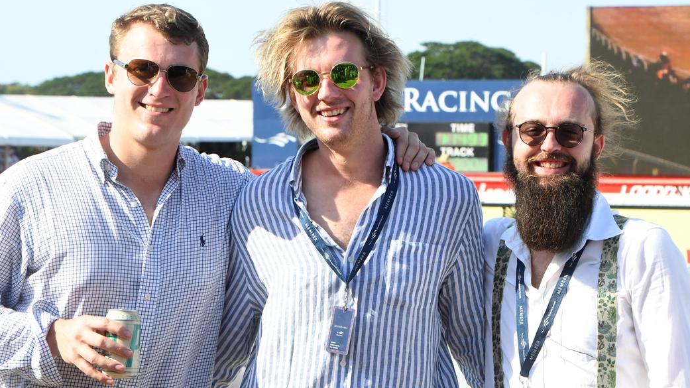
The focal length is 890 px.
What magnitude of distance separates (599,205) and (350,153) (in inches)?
35.3

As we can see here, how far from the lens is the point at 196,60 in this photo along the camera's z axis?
328 centimetres

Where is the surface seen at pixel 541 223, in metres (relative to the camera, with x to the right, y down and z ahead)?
(0.65, 0.10, 2.93)

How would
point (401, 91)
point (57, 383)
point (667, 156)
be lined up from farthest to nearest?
point (667, 156), point (401, 91), point (57, 383)

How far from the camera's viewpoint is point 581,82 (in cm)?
319

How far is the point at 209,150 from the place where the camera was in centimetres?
3929

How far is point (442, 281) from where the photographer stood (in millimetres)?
3124

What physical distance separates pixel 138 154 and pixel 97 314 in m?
0.59

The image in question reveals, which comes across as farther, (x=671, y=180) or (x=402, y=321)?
(x=671, y=180)

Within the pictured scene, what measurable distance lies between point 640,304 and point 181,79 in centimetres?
174

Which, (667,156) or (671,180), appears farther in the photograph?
(667,156)

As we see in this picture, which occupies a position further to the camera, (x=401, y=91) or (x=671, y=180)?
(x=671, y=180)

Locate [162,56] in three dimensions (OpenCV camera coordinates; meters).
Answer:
(-0.65, -0.49, 3.18)

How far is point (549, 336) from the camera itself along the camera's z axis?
9.20 ft

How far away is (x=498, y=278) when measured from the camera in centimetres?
307

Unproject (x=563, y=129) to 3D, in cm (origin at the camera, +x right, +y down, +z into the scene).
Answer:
(75, -22, 304)

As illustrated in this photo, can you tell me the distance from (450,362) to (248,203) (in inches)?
36.6

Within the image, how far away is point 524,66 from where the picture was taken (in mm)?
74425

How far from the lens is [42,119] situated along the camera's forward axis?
36488 mm

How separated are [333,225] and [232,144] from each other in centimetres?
3860

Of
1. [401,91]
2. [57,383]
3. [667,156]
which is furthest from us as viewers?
[667,156]

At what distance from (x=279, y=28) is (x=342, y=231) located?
2.73 feet

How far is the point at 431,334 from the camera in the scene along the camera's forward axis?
10.1 feet
